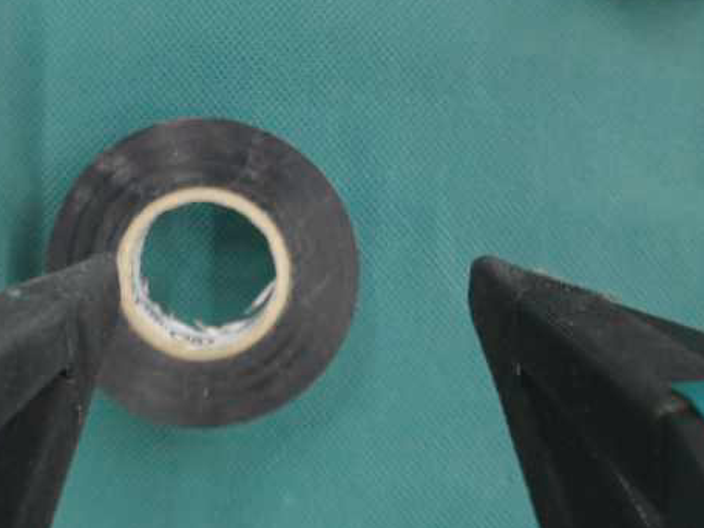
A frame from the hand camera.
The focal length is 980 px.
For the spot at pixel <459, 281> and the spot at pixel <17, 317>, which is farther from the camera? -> The spot at pixel <459, 281>.
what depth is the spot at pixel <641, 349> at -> 11.6 centimetres.
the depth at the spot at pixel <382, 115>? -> 22.9 centimetres.
